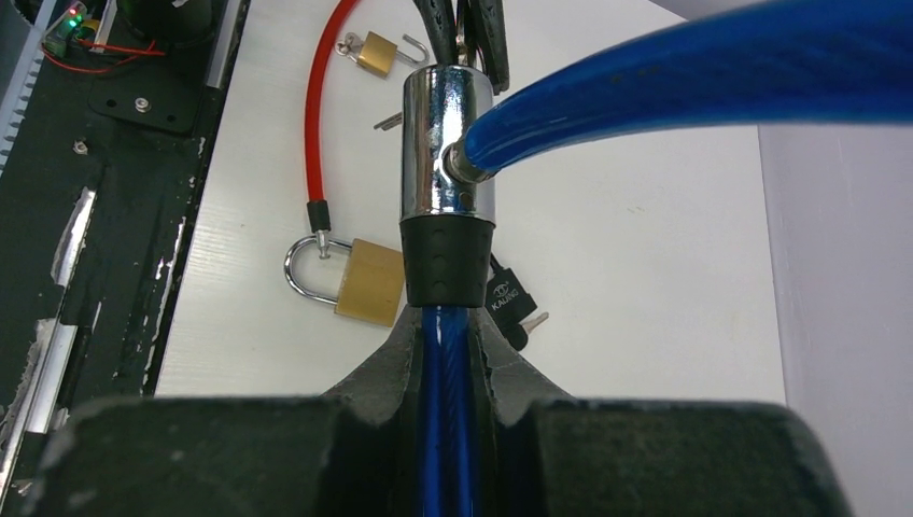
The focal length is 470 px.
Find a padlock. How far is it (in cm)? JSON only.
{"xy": [366, 302], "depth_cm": 38.8}
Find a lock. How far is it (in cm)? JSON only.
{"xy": [371, 53], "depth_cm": 44.7}
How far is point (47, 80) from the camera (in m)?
0.340
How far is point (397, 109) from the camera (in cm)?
45.7
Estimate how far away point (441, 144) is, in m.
0.109
